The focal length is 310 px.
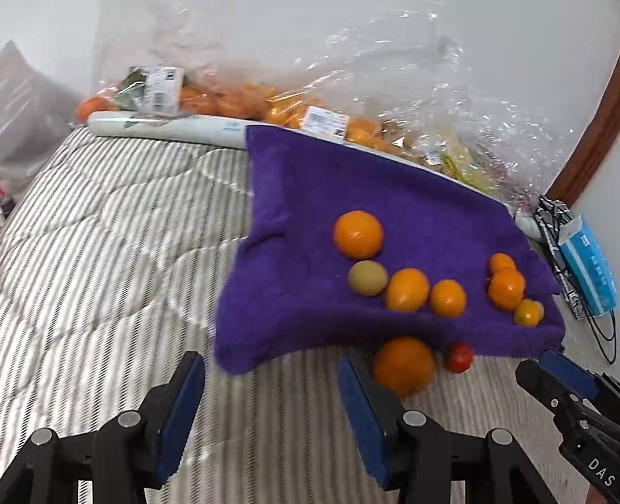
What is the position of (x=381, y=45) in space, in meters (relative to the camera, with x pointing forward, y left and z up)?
(0.354, -0.107, 0.284)

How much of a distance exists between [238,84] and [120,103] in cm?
16.2

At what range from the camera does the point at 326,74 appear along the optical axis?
37.0 centimetres

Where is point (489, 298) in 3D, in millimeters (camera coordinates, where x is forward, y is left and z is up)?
(282, -188, -43)

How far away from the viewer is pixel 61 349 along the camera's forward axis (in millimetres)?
143

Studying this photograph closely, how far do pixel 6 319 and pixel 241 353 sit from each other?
0.576ft

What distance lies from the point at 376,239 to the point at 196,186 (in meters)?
0.168

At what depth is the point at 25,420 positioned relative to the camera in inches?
4.07

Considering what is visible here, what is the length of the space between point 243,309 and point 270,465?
3.61 inches

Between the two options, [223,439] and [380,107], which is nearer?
[223,439]

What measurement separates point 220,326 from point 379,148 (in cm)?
31.9

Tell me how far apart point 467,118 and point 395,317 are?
370 mm

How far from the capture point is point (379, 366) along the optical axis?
0.606 ft

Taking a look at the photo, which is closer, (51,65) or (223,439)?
(223,439)

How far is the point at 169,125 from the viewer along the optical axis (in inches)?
11.54

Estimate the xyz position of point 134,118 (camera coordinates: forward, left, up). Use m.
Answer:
(0.280, 0.185, 0.152)

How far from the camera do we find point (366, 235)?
24.2 cm

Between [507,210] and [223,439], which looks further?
[507,210]

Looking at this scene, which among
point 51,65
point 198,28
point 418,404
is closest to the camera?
point 418,404

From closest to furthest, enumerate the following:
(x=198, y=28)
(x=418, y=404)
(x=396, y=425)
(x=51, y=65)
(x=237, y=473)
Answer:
(x=396, y=425) < (x=237, y=473) < (x=418, y=404) < (x=198, y=28) < (x=51, y=65)

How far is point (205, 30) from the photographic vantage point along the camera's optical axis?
281 millimetres

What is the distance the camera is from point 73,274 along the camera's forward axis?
178 millimetres

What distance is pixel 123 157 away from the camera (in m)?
0.273
